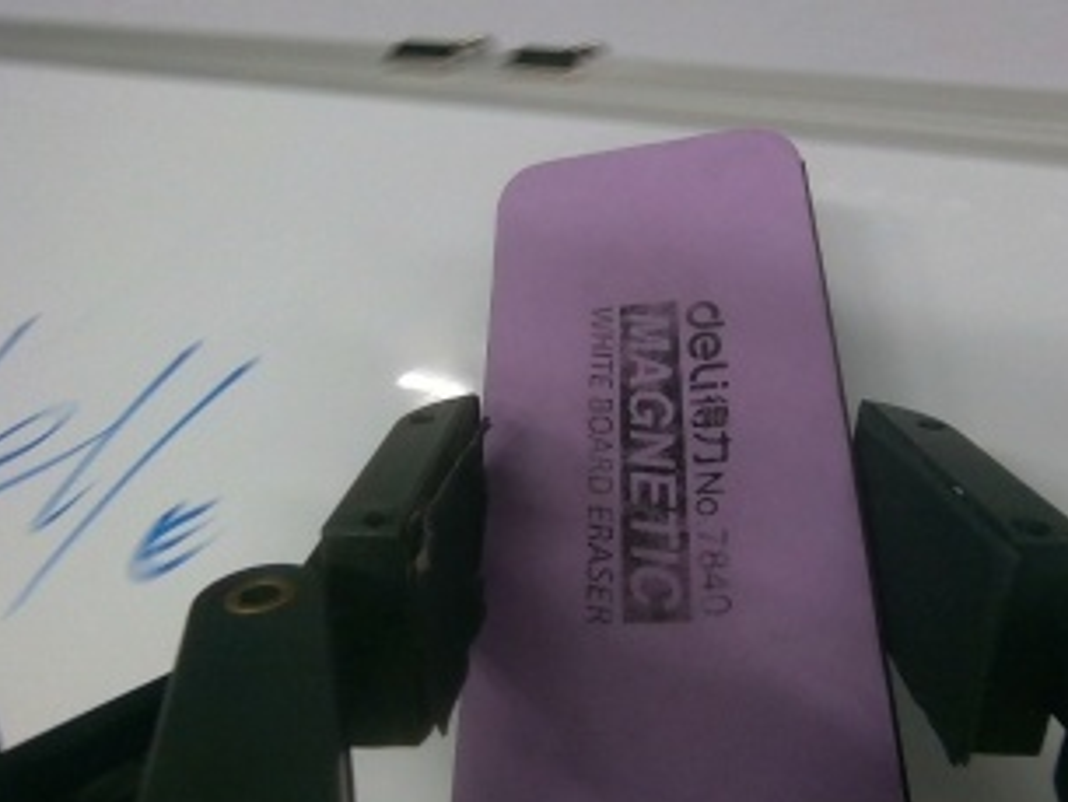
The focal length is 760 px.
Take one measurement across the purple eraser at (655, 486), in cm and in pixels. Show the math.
Actual span ≈ 4.2 cm
Endpoints: (491, 486), (852, 486)
Apparent span = 852 - 491 = 361 px
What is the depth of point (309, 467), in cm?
14.7
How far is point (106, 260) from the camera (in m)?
0.18
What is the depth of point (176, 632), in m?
0.14
